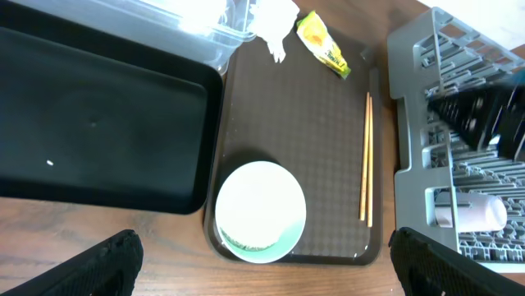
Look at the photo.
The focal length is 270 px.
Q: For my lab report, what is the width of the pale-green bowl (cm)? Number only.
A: 11.5
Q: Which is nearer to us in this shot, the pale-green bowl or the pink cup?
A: pale-green bowl
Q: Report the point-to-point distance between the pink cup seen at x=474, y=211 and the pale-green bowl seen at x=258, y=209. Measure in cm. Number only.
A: 36.7
